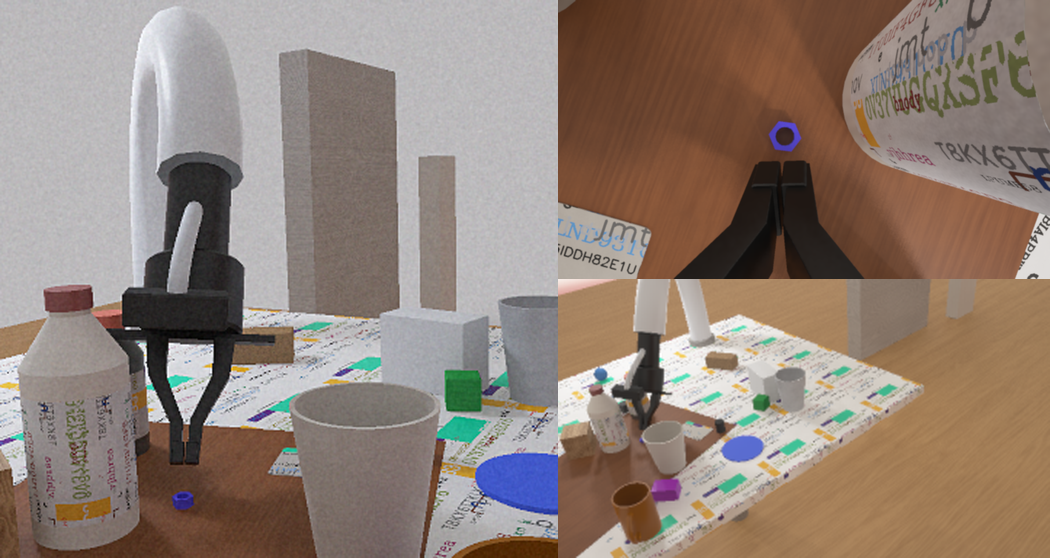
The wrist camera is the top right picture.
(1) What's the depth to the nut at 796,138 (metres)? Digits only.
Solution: 0.119
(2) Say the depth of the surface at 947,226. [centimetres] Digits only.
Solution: 13.4
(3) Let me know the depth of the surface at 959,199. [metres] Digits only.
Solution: 0.134
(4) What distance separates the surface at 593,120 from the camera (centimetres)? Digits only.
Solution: 11.7
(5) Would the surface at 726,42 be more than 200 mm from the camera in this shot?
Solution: Nope.
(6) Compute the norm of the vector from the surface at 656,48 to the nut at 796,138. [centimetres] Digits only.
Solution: 7.6
